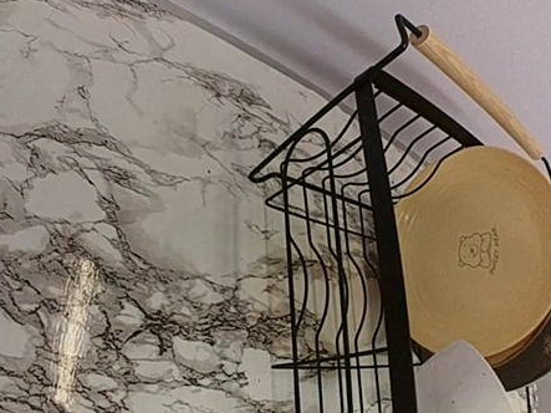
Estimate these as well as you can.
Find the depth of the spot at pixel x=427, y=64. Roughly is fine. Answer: Its depth is about 498 mm.
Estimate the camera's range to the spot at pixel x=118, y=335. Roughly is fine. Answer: 258 mm.
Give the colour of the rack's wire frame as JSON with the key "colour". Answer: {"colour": "black"}
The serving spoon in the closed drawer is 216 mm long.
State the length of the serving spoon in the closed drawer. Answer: 216 mm
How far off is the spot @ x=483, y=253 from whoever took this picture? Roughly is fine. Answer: 354 mm, roughly.
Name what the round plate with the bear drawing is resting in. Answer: A wire dish rack
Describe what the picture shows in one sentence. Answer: A black wire dish rack with a wooden handle holds a yellowish plate with a bear drawing on it, beside a white marble-patterned surface with dark veins.
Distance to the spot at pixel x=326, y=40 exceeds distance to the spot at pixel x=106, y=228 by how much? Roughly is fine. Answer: Approximately 194 mm.
